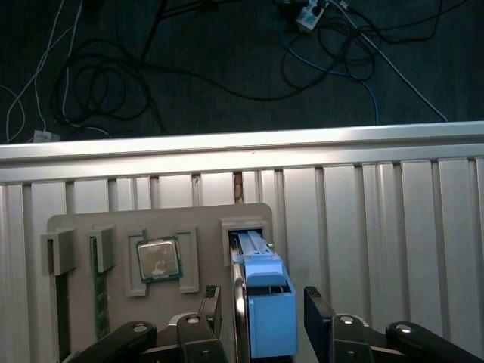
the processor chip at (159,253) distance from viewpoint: 26.3 centimetres.
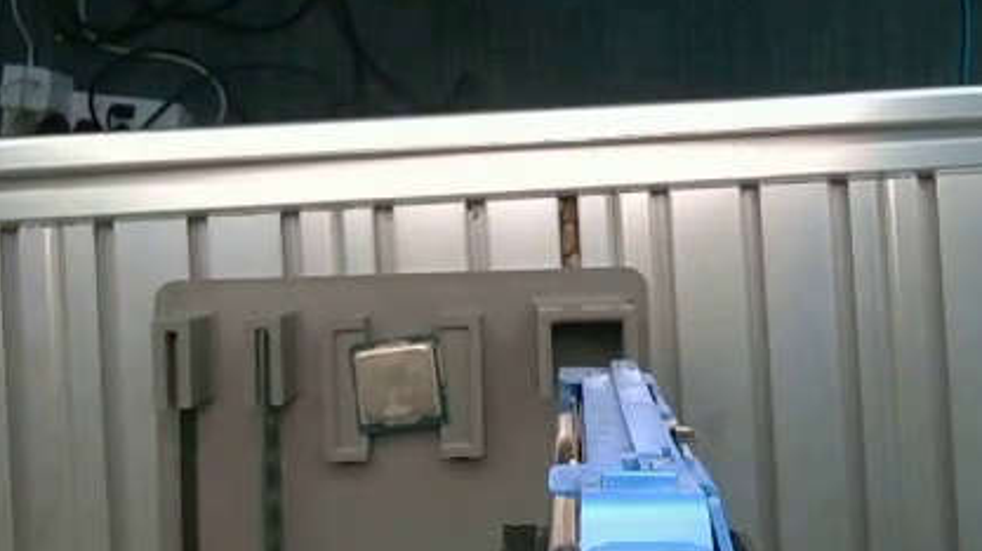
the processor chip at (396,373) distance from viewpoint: 38.0 centimetres.
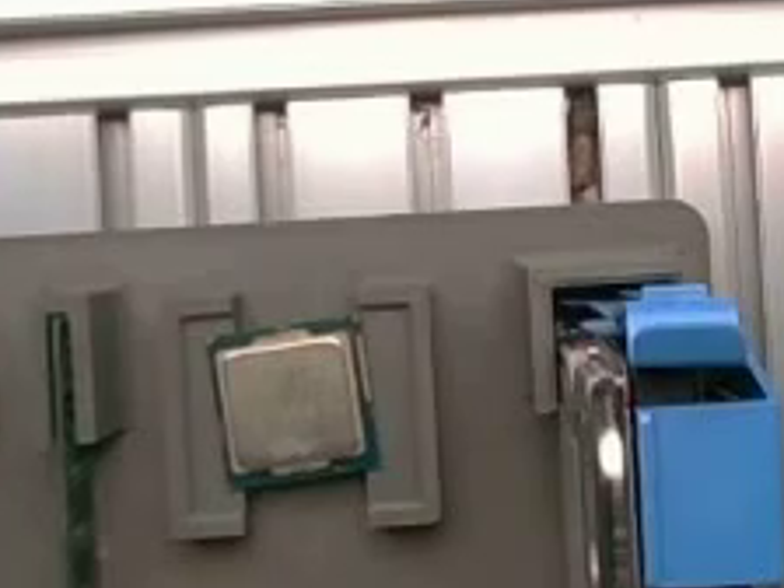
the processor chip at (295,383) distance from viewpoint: 33.2 centimetres.
